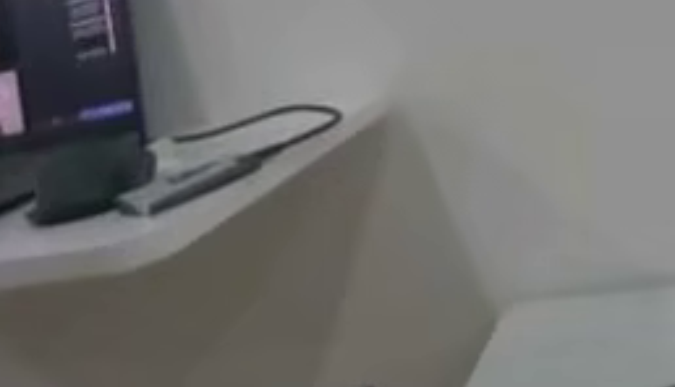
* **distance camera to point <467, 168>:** 74.9 cm
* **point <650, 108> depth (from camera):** 66.5 cm
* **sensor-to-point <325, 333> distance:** 86.2 cm
